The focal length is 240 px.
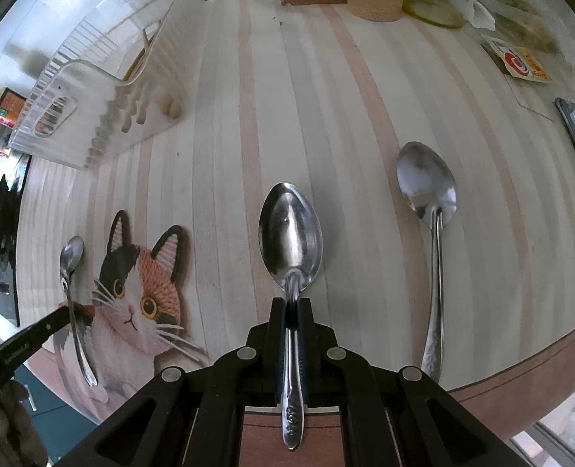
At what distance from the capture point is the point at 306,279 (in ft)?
0.39

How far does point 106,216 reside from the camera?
0.17 meters

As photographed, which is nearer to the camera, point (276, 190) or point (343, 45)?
point (276, 190)

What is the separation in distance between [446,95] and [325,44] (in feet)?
0.32

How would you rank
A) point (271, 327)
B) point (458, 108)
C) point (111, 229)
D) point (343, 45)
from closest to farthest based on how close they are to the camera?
1. point (271, 327)
2. point (458, 108)
3. point (343, 45)
4. point (111, 229)

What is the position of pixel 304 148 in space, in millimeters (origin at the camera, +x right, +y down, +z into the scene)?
(10, -50, 136)

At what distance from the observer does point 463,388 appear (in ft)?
0.31

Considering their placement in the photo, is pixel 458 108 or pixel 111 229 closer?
pixel 458 108

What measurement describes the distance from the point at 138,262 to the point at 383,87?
20.8cm

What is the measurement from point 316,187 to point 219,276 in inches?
2.92

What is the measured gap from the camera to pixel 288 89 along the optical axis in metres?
0.14

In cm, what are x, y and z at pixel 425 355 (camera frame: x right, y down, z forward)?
(7.2, 6.3, 10.0)

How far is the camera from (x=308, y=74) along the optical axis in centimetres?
14.4

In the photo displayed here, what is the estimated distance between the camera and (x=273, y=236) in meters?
0.12

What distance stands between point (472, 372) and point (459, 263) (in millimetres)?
68

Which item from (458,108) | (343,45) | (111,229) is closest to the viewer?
(458,108)

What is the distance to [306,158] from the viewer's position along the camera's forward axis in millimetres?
135

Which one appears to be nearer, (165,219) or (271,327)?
(271,327)

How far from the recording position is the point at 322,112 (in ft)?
0.45

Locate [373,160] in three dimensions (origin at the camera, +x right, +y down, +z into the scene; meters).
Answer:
(0.048, -0.041, 0.126)

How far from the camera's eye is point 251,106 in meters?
0.15

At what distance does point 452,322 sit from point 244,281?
0.388ft

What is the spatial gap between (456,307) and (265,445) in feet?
0.48
